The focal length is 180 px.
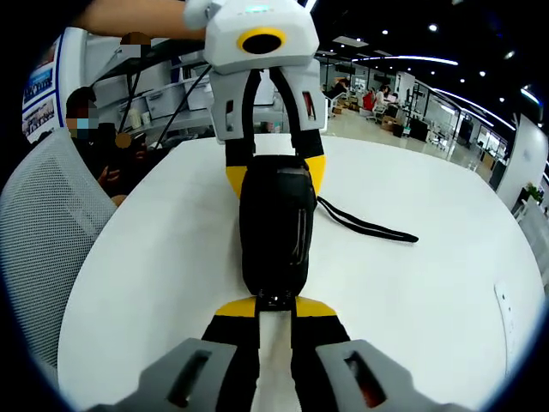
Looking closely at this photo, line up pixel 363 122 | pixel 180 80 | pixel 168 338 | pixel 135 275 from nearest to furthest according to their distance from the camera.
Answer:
pixel 168 338 → pixel 135 275 → pixel 180 80 → pixel 363 122

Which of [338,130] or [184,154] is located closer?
[184,154]

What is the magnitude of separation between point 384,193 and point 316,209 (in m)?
0.12

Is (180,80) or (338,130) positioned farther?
(338,130)

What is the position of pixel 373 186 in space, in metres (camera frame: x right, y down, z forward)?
(0.149, -0.039, 0.253)

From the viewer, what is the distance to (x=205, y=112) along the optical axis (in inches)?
34.63

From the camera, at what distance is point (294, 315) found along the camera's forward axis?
8.3 centimetres

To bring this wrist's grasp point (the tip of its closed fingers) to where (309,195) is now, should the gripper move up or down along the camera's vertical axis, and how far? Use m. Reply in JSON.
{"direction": "up", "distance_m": 0.071}

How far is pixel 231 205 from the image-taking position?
8.40 inches

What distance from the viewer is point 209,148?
0.35 meters

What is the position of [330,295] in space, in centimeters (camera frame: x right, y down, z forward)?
(4.3, 6.8, 13.1)

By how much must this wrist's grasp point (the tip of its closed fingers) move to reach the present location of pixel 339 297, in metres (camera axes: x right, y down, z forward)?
(0.046, 0.008, 0.004)

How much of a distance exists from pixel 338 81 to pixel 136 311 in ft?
16.17

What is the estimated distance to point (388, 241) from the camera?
0.564 ft

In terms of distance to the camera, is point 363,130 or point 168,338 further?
point 363,130

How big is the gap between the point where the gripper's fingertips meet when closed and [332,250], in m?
0.07

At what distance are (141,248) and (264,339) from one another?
16.0 centimetres

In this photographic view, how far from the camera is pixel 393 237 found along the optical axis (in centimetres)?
17.1

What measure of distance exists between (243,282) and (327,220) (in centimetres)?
11.2

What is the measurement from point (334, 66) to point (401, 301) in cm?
583.2

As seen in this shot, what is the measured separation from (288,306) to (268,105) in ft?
3.51

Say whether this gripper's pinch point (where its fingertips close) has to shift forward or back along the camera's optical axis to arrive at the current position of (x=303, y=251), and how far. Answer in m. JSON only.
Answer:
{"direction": "back", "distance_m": 0.028}

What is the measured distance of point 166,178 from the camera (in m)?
0.27

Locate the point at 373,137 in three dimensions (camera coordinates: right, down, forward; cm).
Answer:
(180.2, -139.5, 287.1)

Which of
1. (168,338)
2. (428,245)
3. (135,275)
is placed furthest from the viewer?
(428,245)

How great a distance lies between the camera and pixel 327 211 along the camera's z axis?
0.21 metres

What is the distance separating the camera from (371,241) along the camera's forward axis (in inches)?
6.78
